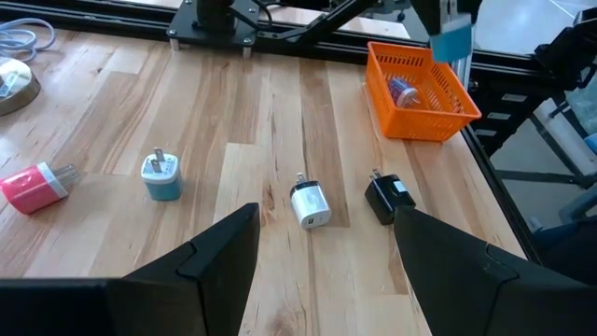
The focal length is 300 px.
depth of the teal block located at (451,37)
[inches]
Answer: Maybe 10.4in.
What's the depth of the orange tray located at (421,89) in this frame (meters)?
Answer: 0.467m from the camera.
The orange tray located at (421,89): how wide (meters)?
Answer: Something like 0.129m.
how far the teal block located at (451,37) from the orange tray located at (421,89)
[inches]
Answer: Best guess: 8.2in.
